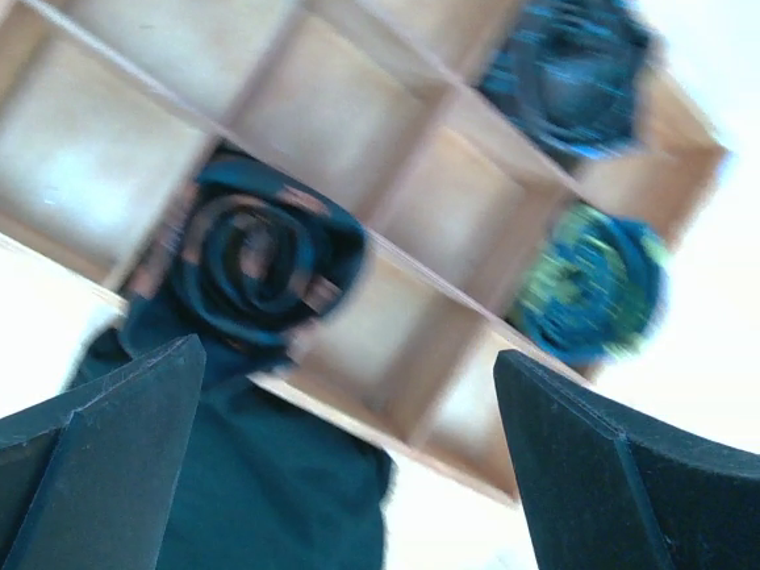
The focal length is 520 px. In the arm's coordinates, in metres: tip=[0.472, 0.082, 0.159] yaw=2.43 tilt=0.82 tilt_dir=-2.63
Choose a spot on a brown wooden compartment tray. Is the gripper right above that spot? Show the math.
Brown wooden compartment tray: pixel (95, 90)
Where the gripper would land: (285, 313)
Offset right in the picture: about -0.080 m
Offset up in the picture: about 0.101 m
Picture right, in the arm's axes = (cos(yaw), sin(yaw)) = (cos(2.43), sin(2.43)) = (-0.757, 0.653)
Picture up, in the arm's axes = (-sin(yaw), cos(yaw)) = (-0.653, -0.757)
Move = offset right * picture right + offset up * picture up = -0.080 * (-0.757, 0.653) + 0.101 * (-0.653, -0.757) = (-0.005, -0.129) m
New position = tip + move = (0.472, 0.082) + (-0.005, -0.129) = (0.467, -0.047) m
Distance to move = sqrt((-0.005)^2 + (-0.129)^2) = 0.129 m
Lined up (within 0.02 m)? 0.129 >= 0.02, so no
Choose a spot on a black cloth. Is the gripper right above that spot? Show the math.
Black cloth: pixel (563, 77)
Where the gripper would land: (285, 313)
Offset right in the picture: about 0.140 m
Offset up in the picture: about 0.116 m
Picture right, in the arm's axes = (cos(yaw), sin(yaw)) = (cos(2.43), sin(2.43)) = (-0.757, 0.653)
Picture up, in the arm's axes = (-sin(yaw), cos(yaw)) = (-0.653, -0.757)
Move = offset right * picture right + offset up * picture up = 0.140 * (-0.757, 0.653) + 0.116 * (-0.653, -0.757) = (-0.182, 0.004) m
New position = tip + move = (0.472, 0.082) + (-0.182, 0.004) = (0.290, 0.086) m
Distance to move = sqrt((-0.182)^2 + 0.004^2) = 0.182 m
Lined up (within 0.02 m)? 0.182 >= 0.02, so no
